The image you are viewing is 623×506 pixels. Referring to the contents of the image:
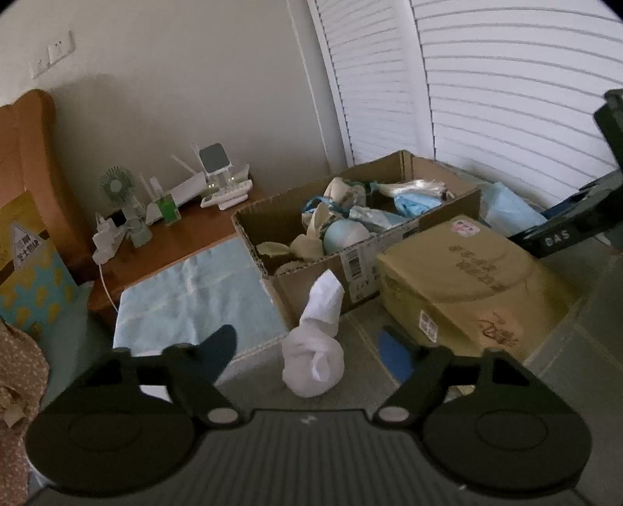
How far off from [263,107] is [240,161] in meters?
0.19

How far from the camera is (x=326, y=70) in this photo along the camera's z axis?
0.78 metres

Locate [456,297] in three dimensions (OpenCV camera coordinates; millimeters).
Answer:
(89, 22, 158)

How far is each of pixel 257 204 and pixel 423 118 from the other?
373mm

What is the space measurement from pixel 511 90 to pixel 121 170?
2.561ft

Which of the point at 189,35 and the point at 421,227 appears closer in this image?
the point at 421,227

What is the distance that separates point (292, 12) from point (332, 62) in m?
0.22

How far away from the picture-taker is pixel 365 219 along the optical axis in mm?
294

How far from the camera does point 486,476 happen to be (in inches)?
1.36

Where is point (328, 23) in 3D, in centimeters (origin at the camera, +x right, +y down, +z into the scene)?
(5.7, -68.6, 62.6)

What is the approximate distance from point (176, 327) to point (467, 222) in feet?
1.00

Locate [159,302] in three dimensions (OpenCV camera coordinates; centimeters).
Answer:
(-18.9, 5.3, 33.4)

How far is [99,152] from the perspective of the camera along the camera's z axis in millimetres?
669

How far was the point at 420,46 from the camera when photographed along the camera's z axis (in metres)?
0.37

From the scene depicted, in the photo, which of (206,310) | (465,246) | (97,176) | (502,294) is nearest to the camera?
(502,294)

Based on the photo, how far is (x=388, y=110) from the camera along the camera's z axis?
618 mm

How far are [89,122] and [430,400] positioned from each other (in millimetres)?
987

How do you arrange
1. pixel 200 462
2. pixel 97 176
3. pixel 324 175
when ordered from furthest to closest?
pixel 324 175
pixel 97 176
pixel 200 462

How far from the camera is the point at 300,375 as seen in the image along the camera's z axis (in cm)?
18.2

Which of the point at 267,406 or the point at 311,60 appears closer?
the point at 267,406

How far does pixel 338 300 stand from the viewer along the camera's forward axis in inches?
8.25

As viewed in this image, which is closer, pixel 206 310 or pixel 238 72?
pixel 206 310

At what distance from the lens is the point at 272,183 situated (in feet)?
3.11
